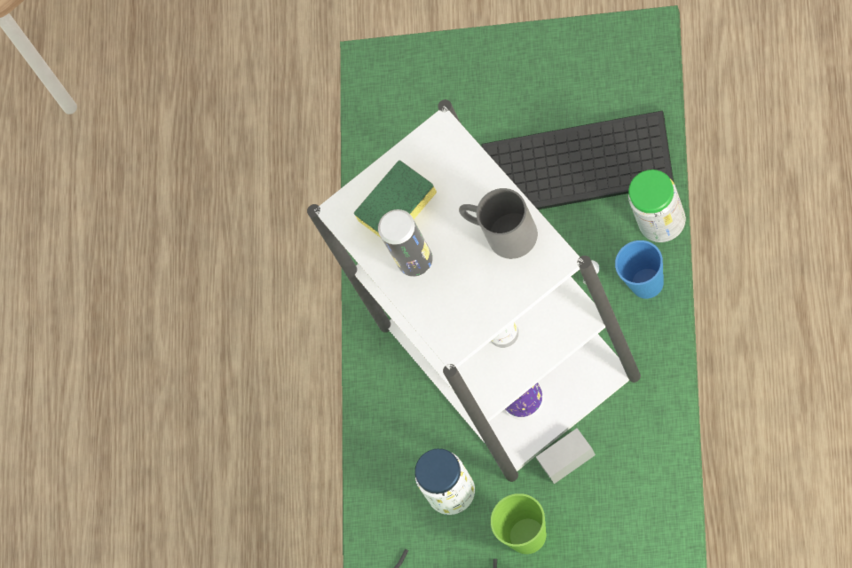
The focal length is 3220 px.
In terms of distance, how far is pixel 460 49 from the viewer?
533.7 centimetres

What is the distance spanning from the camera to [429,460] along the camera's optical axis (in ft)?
16.270

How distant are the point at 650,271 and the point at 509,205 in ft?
1.775

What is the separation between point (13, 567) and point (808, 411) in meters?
1.506

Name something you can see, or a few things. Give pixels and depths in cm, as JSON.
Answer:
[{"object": "mug", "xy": [504, 222], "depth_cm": 466.4}, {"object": "block", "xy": [565, 455], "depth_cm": 500.1}]

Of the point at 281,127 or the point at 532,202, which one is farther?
the point at 281,127

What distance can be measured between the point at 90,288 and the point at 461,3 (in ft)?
2.971

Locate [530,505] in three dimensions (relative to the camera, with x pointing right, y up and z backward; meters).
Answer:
(0.161, -0.341, -4.961)

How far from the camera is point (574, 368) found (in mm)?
5078

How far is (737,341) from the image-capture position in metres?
5.880

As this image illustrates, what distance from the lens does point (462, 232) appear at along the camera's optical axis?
15.343 feet

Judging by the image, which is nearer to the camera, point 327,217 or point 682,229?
point 327,217

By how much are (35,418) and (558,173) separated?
4.578ft

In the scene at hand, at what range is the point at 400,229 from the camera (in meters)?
4.550

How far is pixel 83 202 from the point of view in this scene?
626.6cm

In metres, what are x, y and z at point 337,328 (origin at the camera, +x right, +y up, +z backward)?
(-0.166, -0.084, -6.056)

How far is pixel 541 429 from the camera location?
16.575 ft

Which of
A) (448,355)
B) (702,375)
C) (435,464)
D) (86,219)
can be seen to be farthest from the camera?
(86,219)
